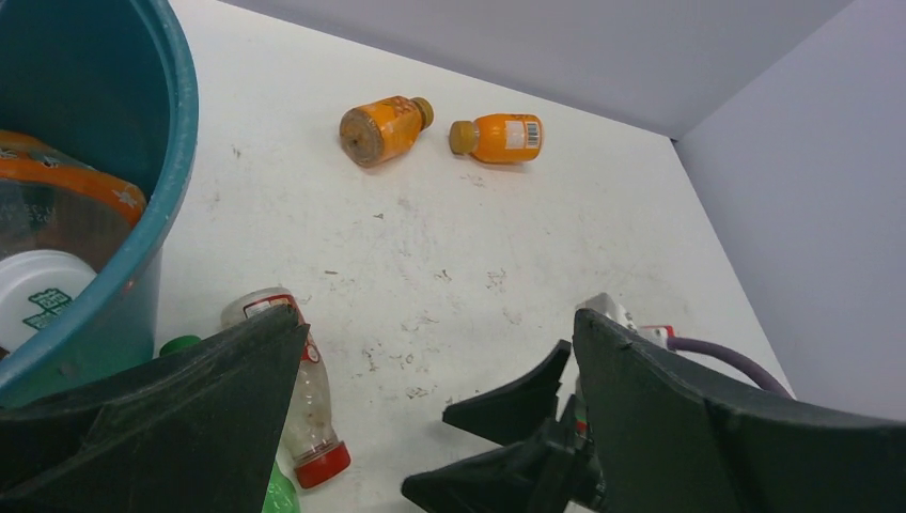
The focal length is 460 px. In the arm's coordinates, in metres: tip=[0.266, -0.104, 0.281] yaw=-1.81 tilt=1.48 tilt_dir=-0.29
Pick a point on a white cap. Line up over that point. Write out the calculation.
White cap: at (45, 277)
Where the gripper would land: (277, 456)
Error right in the image ≈ -0.109 m
Error up in the image ≈ -0.001 m
Image right, in the arm's axes = (cos(yaw), sin(yaw)) = (cos(-1.81), sin(-1.81)) = (-0.237, -0.972)
Image up, in the arm's axes = (-sin(yaw), cos(yaw)) = (0.972, -0.237)
Move = error right × image right + error up × image up = -0.109 × (-0.237, -0.972) + (-0.001) × (0.972, -0.237) = (0.025, 0.106) m
New position = tip + move = (0.266, -0.104) + (0.025, 0.106) = (0.291, 0.002) m
Distance to move = √(0.025² + 0.106²) = 0.109 m
Already lined up (within 0.02 m)? 0.109 ≥ 0.02, so no
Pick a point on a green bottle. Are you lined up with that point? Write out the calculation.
Green bottle: at (281, 491)
Where the gripper would land: (277, 456)
Error right in the image ≈ -0.001 m
Error up in the image ≈ -0.029 m
Image right, in the arm's axes = (cos(yaw), sin(yaw)) = (cos(-1.81), sin(-1.81)) = (-0.237, -0.972)
Image up, in the arm's axes = (-sin(yaw), cos(yaw)) = (0.972, -0.237)
Move = error right × image right + error up × image up = -0.001 × (-0.237, -0.972) + (-0.029) × (0.972, -0.237) = (-0.028, 0.008) m
New position = tip + move = (0.266, -0.104) + (-0.028, 0.008) = (0.238, -0.096) m
Distance to move = √((-0.028)² + 0.008²) = 0.029 m
Lined up (within 0.02 m)? 0.029 ≥ 0.02, so no
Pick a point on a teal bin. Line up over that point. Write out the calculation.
Teal bin: at (98, 86)
Where the gripper would land: (277, 456)
Error right in the image ≈ -0.138 m
Error up in the image ≈ 0.105 m
Image right, in the arm's axes = (cos(yaw), sin(yaw)) = (cos(-1.81), sin(-1.81)) = (-0.237, -0.972)
Image up, in the arm's axes = (-sin(yaw), cos(yaw)) = (0.972, -0.237)
Move = error right × image right + error up × image up = -0.138 × (-0.237, -0.972) + 0.105 × (0.972, -0.237) = (0.135, 0.109) m
New position = tip + move = (0.266, -0.104) + (0.135, 0.109) = (0.401, 0.005) m
Distance to move = √(0.135² + 0.109²) = 0.174 m
Already lined up (within 0.02 m)? 0.174 ≥ 0.02, so no
